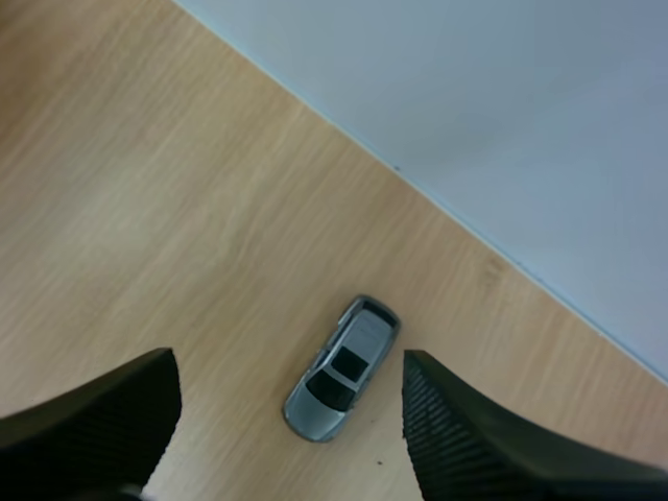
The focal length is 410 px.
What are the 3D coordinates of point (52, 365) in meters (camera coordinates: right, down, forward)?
(-0.119, 0.047, 0.168)

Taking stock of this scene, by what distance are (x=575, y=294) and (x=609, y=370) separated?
0.049 m

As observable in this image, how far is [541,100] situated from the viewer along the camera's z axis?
11.9cm

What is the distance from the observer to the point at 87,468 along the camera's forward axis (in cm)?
7.4

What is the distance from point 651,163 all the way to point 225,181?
162mm

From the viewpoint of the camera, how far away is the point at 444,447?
0.274ft

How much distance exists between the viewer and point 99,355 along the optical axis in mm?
172

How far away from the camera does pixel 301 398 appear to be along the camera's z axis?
0.168 m

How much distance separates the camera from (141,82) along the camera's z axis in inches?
7.55

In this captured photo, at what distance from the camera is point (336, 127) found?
0.675ft

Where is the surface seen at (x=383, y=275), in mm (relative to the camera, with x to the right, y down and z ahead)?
(23, 10, 199)

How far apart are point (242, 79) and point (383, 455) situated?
194mm

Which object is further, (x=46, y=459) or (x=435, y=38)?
(x=435, y=38)

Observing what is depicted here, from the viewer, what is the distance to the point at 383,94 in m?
0.163

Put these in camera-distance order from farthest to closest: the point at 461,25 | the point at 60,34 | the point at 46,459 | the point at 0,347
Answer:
the point at 60,34 → the point at 0,347 → the point at 461,25 → the point at 46,459

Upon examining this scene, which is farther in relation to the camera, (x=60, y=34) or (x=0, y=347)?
(x=60, y=34)

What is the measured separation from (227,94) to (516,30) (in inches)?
5.45
